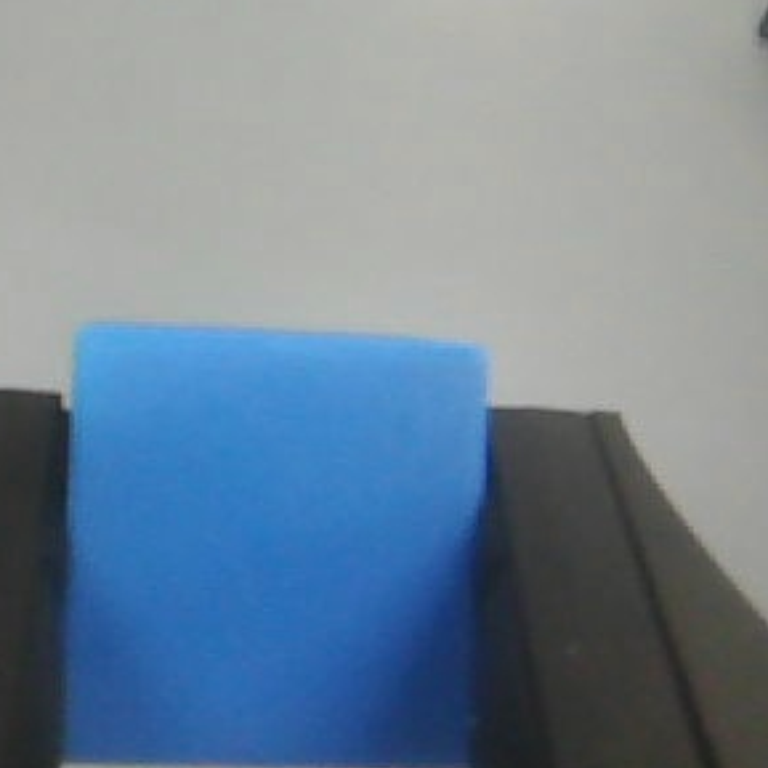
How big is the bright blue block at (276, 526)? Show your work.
Real span ≈ 3.6 cm
Opposite edges: (270, 763), (282, 333)
Span in the image = √((282 - 270)² + (763 - 333)²) = 430 px
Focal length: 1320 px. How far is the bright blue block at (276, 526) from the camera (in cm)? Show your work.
Distance = focal length × real span / span in the image = 1320 × 3.6 / 430 = 11.1 cm
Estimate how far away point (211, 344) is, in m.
0.11
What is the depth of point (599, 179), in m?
1.50
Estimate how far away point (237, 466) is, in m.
0.11
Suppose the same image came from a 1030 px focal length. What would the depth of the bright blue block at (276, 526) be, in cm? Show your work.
Distance = focal length × real span / span in the image = 1030 × 3.6 / 430 = 8.6 cm
